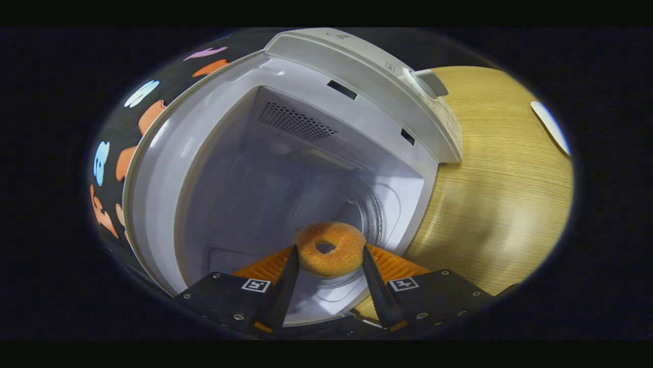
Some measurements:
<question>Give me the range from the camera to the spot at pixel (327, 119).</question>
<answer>Roughly 103mm from the viewpoint.</answer>
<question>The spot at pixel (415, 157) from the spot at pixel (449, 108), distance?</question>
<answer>About 84mm.</answer>
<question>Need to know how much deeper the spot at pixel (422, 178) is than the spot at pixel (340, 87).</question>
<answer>Approximately 57mm.</answer>
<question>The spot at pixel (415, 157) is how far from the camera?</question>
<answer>Its depth is about 140mm.</answer>
